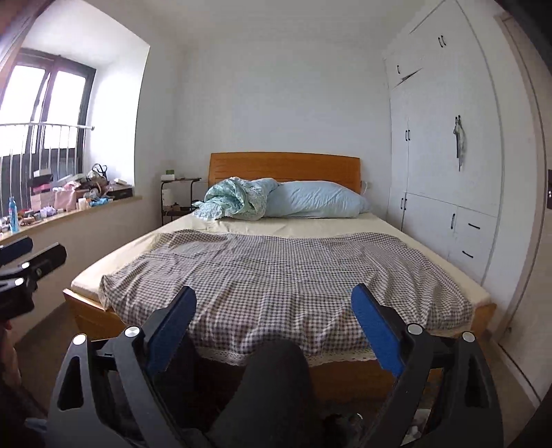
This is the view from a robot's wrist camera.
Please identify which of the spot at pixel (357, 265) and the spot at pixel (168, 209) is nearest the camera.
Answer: spot at pixel (357, 265)
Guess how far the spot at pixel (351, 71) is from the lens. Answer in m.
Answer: 2.02
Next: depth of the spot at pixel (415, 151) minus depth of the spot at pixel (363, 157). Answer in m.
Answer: -0.60
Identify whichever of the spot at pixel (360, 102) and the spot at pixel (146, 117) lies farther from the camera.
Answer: spot at pixel (360, 102)
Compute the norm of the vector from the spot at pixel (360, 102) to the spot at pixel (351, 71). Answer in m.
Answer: 0.47
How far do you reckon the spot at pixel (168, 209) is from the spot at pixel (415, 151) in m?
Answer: 2.68
